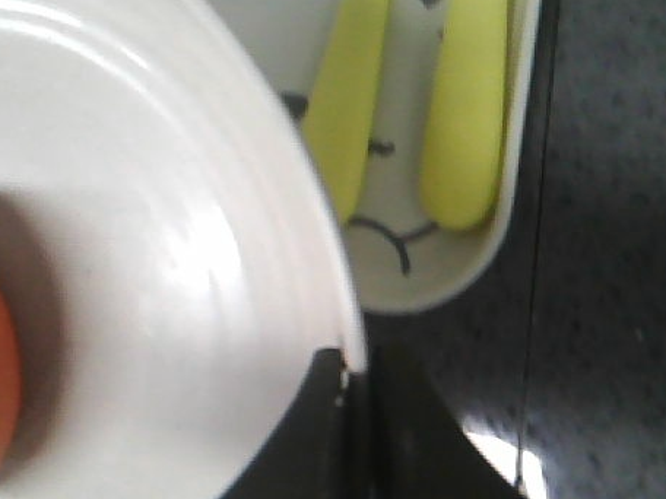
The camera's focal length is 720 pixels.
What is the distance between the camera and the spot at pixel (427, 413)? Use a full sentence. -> In this image, the depth of the spot at pixel (427, 413) is roughly 9.1 centimetres.
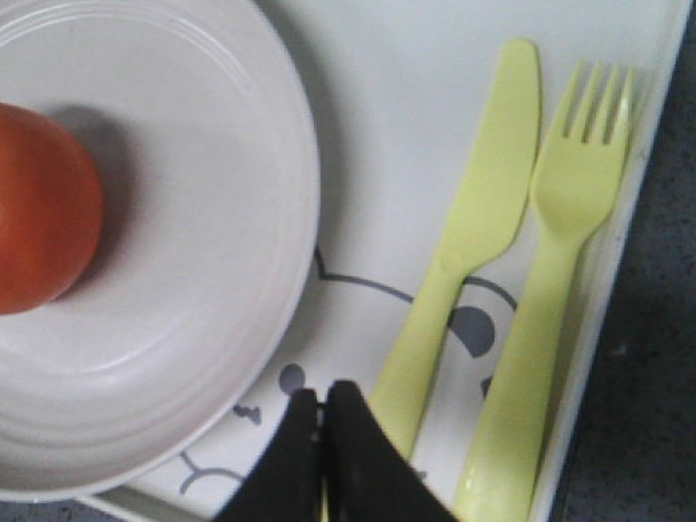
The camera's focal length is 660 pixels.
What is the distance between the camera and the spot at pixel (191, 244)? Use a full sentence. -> In this image, the depth of the spot at pixel (191, 244) is roughly 23.6 centimetres.
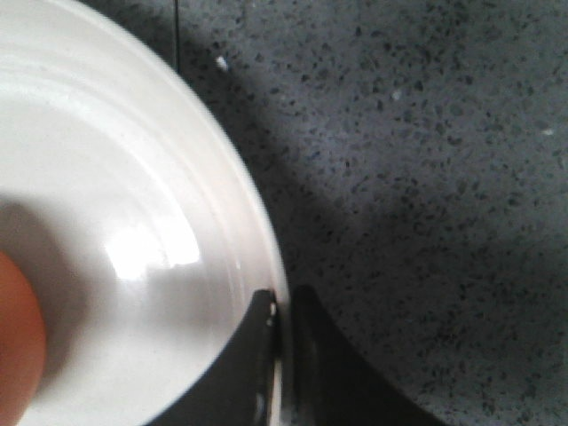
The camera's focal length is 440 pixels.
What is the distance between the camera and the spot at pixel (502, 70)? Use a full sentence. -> In this image, the depth of the spot at pixel (502, 70) is roughly 12.9 centimetres.
